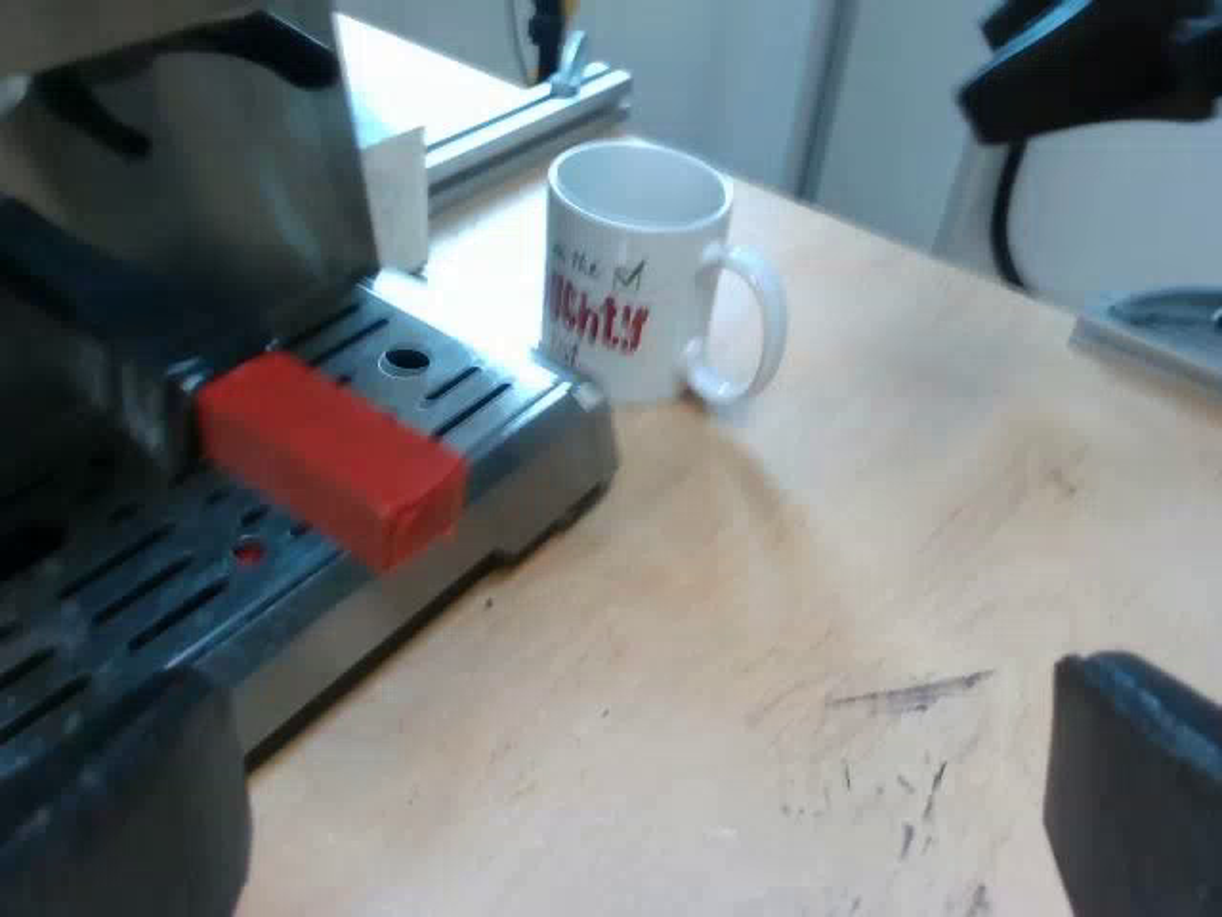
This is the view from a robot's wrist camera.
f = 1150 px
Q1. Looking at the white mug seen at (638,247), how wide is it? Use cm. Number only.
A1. 10.1

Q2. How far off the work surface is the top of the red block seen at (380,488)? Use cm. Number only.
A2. 19.4

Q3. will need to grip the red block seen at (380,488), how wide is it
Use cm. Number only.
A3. 2.4

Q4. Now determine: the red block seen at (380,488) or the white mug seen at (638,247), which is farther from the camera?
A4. white mug

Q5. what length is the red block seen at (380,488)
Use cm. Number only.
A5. 4.9

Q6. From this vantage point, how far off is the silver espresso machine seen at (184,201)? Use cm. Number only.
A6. 39.7

